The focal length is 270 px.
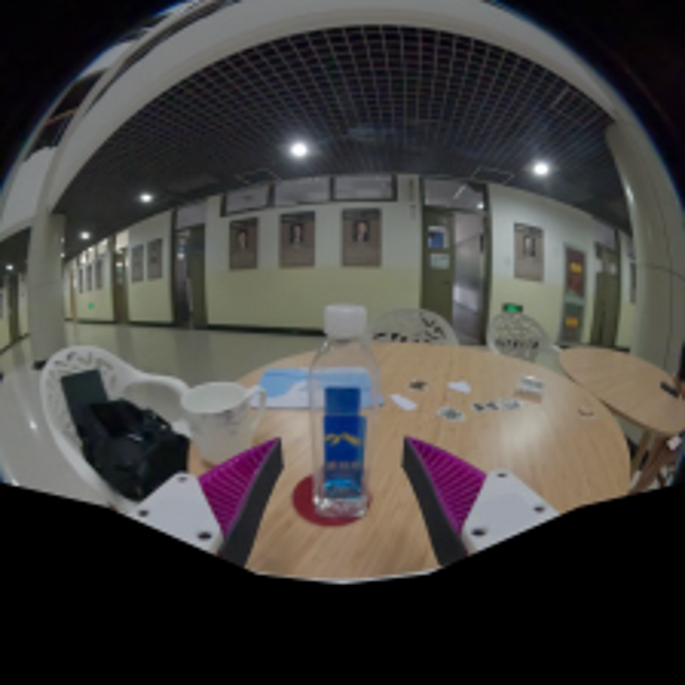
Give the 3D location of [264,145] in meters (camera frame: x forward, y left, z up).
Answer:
(2.310, 0.883, 2.212)

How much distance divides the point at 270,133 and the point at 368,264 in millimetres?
2451

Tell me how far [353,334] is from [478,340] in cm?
443.6

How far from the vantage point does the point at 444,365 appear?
72.2 centimetres

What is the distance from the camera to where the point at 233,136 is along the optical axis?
195.4 cm

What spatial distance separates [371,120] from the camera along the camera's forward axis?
1.862 m

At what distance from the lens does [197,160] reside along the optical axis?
7.771ft

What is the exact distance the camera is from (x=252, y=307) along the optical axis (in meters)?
4.629

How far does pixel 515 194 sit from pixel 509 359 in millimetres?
4201

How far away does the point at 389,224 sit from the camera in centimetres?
374.8

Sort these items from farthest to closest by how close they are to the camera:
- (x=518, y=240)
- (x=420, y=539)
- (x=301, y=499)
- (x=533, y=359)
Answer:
(x=518, y=240)
(x=533, y=359)
(x=301, y=499)
(x=420, y=539)

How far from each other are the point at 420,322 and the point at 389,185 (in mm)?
3139

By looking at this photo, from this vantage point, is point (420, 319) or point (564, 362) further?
point (420, 319)

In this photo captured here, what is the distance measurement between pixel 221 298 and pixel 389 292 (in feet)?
10.241

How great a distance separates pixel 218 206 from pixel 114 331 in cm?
419.1

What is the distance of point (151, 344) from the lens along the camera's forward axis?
393.9cm

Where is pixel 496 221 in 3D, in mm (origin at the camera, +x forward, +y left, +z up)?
(3457, -2474, 1923)

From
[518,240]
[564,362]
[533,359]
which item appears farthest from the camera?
[518,240]

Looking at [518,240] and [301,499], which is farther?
[518,240]

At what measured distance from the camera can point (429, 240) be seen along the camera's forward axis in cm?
374.5

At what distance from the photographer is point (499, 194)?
3.300 m

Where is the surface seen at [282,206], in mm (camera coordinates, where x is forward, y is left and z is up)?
(4018, 1007, 2268)

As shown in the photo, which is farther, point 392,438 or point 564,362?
point 564,362
